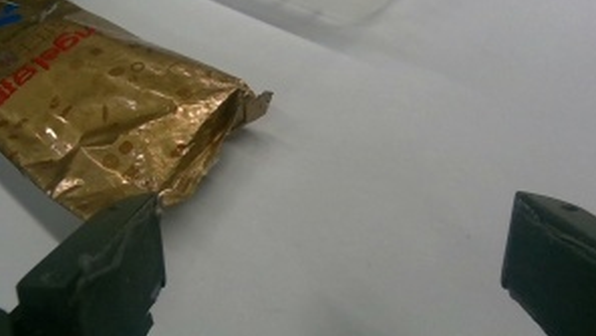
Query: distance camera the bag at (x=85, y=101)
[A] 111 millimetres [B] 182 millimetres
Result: B
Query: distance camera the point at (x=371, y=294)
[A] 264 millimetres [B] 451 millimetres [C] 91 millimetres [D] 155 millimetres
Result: D
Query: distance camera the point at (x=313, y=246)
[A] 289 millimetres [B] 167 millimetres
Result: B
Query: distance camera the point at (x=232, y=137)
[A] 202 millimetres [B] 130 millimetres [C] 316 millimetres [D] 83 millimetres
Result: A
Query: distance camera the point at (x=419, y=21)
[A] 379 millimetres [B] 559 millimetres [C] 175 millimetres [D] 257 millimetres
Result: D
